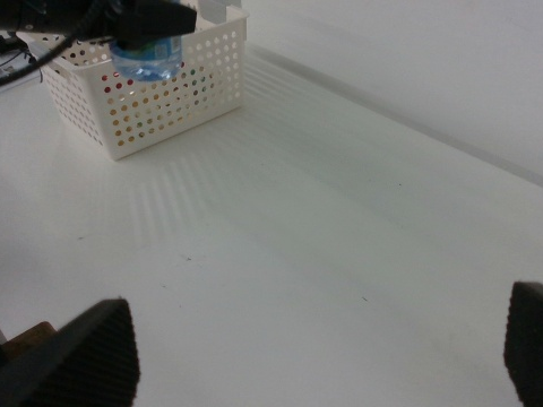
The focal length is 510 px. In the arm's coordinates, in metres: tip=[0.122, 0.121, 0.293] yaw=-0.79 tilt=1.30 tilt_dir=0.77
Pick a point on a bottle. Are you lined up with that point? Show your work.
Bottle: at (149, 57)
Going straight down, the gripper lands: below the image
Gap right in the image ≈ -0.140 m
Gap up in the image ≈ 0.364 m
Image right, in the arm's axes = (cos(yaw), sin(yaw)) = (cos(-0.79), sin(-0.79)) = (0.704, -0.710)
Image up, in the arm's axes = (-sin(yaw), cos(yaw)) = (0.710, 0.704)
Move = gap right × image right + gap up × image up = -0.140 × (0.704, -0.710) + 0.364 × (0.710, 0.704) = (0.160, 0.356) m
Goal = tip + move = (0.122, 0.121) + (0.160, 0.356) = (0.282, 0.477) m
Distance to move = √(0.160² + 0.356²) = 0.390 m
Lined up (within 0.02 m)? 0.390 ≥ 0.02, so no
